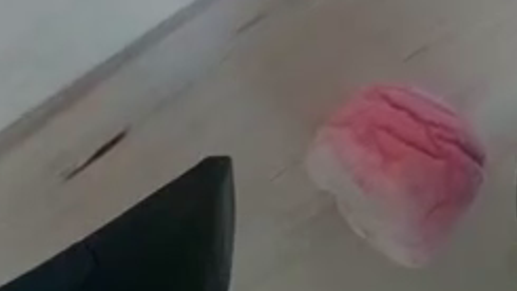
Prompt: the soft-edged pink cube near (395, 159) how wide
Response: That'd be about 0.027 m.

